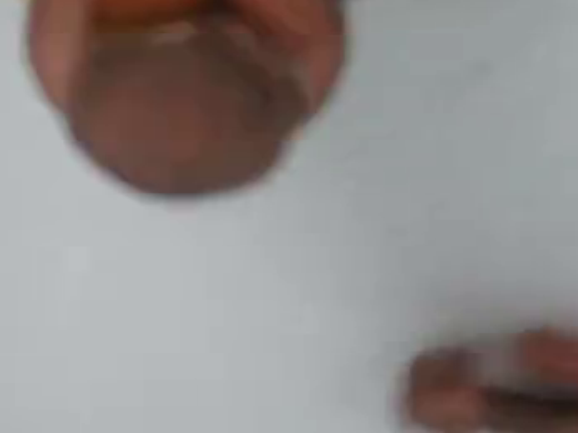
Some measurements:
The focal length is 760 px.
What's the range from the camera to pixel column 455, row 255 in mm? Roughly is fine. around 297 millimeters
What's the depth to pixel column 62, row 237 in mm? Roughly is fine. around 271 millimeters
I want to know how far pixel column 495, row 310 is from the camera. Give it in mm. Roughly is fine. around 307 millimeters
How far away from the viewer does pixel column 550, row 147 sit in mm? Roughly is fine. around 284 millimeters
